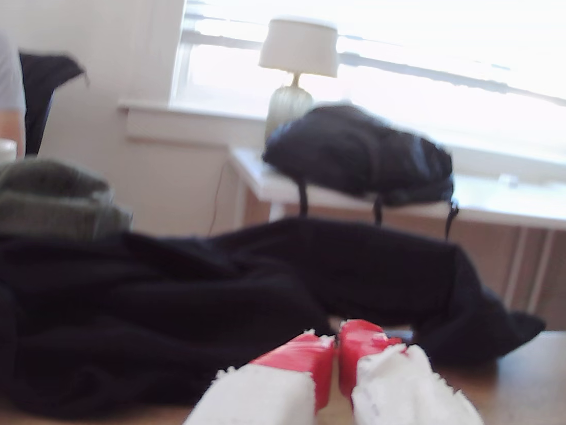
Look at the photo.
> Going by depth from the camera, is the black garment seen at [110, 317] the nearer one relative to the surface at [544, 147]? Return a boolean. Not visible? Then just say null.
True.
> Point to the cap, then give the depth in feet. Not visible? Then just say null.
[14, 206], 1.6 feet
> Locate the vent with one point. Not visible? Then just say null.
null
